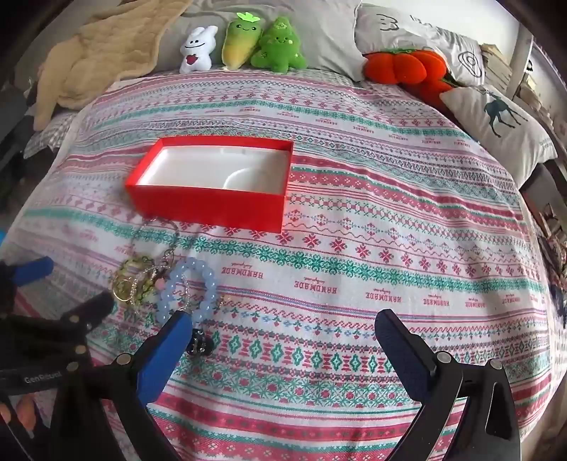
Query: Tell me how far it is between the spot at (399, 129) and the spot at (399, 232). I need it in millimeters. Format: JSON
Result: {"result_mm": 257}
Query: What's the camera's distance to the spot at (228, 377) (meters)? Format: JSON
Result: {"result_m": 0.149}
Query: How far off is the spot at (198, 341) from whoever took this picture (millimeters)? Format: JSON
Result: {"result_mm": 163}
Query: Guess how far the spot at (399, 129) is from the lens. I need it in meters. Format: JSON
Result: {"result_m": 0.346}
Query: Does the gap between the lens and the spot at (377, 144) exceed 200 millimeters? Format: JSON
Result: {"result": true}
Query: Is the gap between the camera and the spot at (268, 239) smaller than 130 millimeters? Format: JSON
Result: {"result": false}
